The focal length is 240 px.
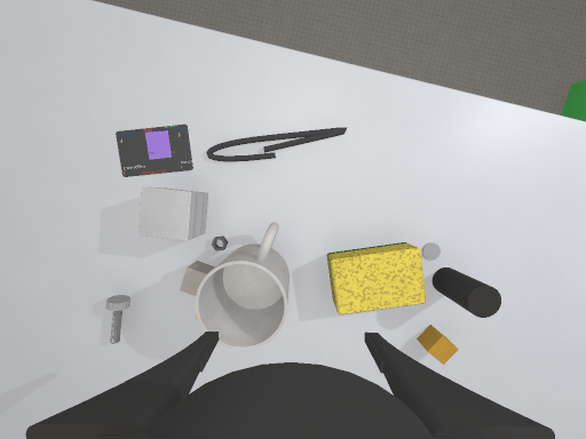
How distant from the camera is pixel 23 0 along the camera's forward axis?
0.277m

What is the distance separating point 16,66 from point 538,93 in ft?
5.812

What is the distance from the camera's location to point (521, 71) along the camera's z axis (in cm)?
114.6

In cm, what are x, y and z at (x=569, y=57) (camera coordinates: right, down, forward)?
(129.2, -75.7, 113.9)

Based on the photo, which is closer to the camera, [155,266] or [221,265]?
[221,265]

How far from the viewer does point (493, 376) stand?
314 mm

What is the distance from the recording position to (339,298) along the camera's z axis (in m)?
0.269

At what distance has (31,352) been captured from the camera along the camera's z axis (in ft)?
1.037

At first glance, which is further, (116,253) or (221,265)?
(116,253)

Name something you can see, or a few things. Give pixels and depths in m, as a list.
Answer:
- nut (215, 245): 0.296 m
- block (195, 277): 0.275 m
- sponge (377, 278): 0.267 m
- cube (172, 213): 0.247 m
- coin (430, 250): 0.298 m
- mug (246, 295): 0.303 m

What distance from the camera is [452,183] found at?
11.51 inches

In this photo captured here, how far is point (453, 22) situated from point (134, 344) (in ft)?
5.412

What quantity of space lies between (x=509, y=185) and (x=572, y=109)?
1.388 meters

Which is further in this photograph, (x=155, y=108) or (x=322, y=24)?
(x=322, y=24)

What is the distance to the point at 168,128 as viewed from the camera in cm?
28.8

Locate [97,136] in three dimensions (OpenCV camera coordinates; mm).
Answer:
(-233, -99, 290)

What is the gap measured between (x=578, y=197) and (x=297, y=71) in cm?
36.8

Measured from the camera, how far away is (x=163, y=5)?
113.1cm
